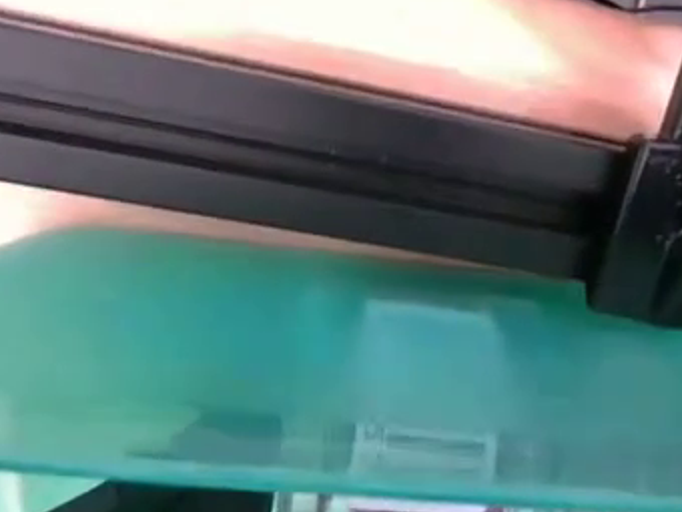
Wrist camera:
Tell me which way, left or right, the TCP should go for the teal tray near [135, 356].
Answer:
The answer is left.
